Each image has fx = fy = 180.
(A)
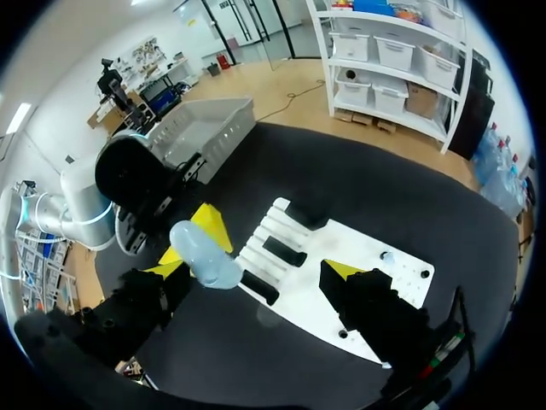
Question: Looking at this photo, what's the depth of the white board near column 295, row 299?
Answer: 21.6 cm

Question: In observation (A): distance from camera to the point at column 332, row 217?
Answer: 26.6 cm

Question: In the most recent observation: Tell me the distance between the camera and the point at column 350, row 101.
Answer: 127.1 cm

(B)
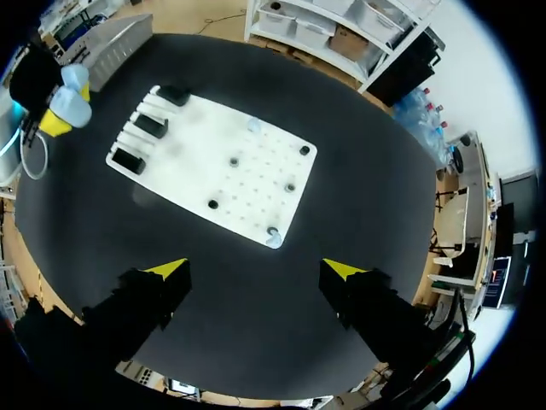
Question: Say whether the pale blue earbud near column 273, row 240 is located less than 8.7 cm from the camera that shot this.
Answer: no

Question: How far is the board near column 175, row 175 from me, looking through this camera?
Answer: 21.8 cm

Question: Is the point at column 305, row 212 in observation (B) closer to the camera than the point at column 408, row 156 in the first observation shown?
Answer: yes

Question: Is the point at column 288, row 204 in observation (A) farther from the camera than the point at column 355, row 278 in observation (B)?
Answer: yes

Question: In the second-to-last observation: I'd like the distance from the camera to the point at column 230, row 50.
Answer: 305.1 cm

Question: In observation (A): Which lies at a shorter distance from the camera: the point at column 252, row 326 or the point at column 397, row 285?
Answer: the point at column 397, row 285

